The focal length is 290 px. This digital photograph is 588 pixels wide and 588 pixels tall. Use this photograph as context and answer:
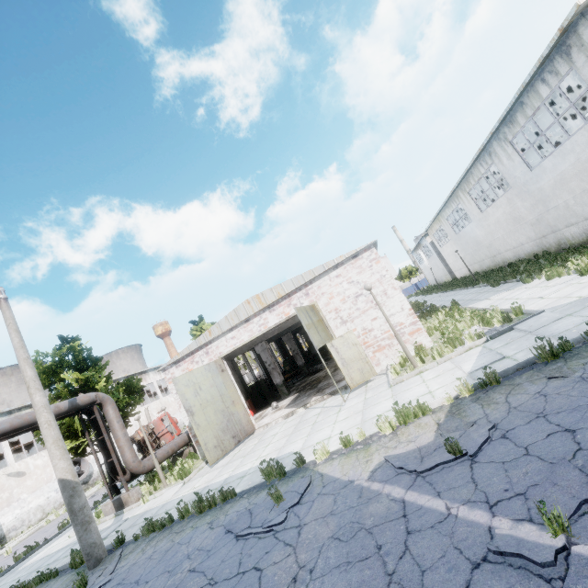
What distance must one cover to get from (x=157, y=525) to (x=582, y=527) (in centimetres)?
951

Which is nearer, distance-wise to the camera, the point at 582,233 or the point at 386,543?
the point at 386,543

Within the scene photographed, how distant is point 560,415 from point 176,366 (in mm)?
15210

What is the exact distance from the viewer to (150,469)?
14336 millimetres

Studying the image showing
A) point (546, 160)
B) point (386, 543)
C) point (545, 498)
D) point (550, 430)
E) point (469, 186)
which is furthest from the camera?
point (469, 186)

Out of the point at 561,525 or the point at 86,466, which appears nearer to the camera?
the point at 561,525

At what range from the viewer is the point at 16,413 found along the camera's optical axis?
88.2ft

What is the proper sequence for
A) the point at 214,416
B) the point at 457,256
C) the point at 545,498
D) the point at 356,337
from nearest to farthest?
the point at 545,498 < the point at 356,337 < the point at 214,416 < the point at 457,256

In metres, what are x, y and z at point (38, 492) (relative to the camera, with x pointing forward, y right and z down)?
(25.39, -22.10, 17.18)

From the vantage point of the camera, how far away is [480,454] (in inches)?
170

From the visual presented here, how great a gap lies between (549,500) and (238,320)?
12.5m

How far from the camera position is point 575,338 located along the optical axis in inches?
233

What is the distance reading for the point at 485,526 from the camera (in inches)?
125

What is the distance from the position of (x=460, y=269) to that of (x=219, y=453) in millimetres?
35613

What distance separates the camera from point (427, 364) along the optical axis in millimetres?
10086

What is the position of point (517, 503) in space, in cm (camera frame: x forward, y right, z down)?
(324, 247, 231)

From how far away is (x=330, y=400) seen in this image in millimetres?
12523

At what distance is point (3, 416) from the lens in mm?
26000

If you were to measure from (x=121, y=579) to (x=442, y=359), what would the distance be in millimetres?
9962

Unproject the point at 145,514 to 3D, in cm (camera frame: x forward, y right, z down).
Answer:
(1049, -530, 789)

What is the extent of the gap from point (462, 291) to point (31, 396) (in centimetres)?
2781

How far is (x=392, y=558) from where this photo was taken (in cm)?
341

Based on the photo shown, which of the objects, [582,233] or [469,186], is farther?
[469,186]
